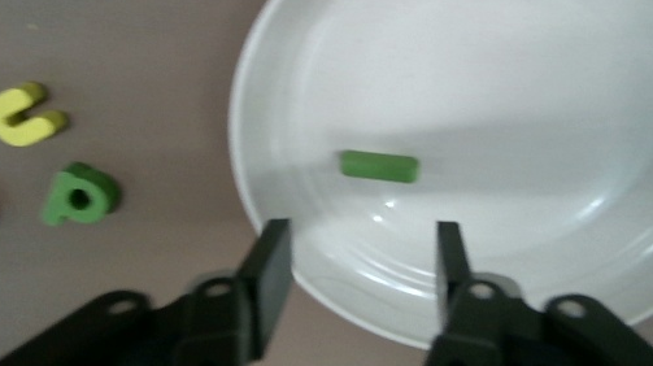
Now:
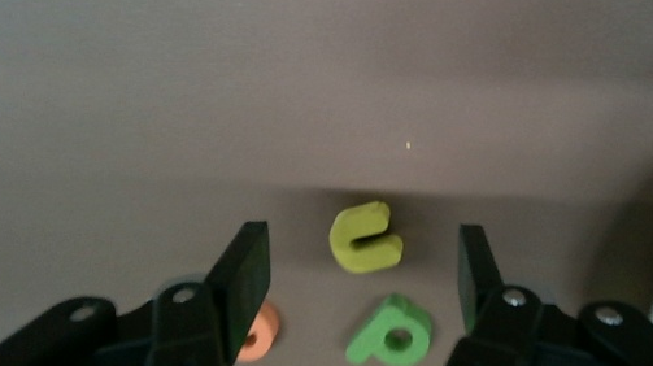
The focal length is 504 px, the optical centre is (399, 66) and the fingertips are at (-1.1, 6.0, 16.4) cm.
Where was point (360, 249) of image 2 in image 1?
[16, 124]
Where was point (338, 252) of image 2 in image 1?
out of view
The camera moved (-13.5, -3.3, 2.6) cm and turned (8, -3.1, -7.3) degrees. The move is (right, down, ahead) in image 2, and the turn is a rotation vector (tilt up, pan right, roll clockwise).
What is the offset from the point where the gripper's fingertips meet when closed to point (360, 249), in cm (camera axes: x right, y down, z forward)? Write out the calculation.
Same point in image 1: (16, 124)
Lens distortion: small
Without the rotation = (16, 124) rotated by (-8, 3.1, 7.3) degrees = (42, 146)
Shift in x = 42 − 360 = -318 px
Pixels from centre = 42 − 399 = -357 px
Depth = (focal length × move right − pixels from centre × move ahead) ÷ shift = (504 × (-13.5) − (-357) × 2.6) ÷ (-318) = (-6804 − (-928.2)) ÷ (-318) = -5875.8 ÷ (-318) = 18.5 cm
Right of the camera = (x − centre x) × depth ÷ focal length = (360 − 399) × 18.5 ÷ 504 = -1.4 cm
Down from the camera = (y − centre y) × depth ÷ focal length = (249 − 66) × 18.5 ÷ 504 = 6.7 cm
From the fingertips = (right, down, depth) − fingertips = (-1.4, 6.7, 18.5) − (-1.1, 6.0, 16.4) = (-0.3, 0.7, 2.1) cm
Is that point where the fingertips would close? no
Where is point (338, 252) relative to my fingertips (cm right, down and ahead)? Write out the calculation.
Same point in image 1: out of view, so can't triangulate
Depth ≈ 18.2 cm
Right of the camera = (x − centre x) × depth ÷ focal length = (338 − 399) × 18.2 ÷ 504 = -2.2 cm
Down from the camera = (y − centre y) × depth ÷ focal length = (252 − 66) × 18.2 ÷ 504 = 6.7 cm
From the fingertips = (right, down, depth) − fingertips = (-2.2, 6.7, 18.2) − (-1.1, 6.0, 16.4) = (-1.1, 0.7, 1.8) cm
Is that point where the fingertips would close? no
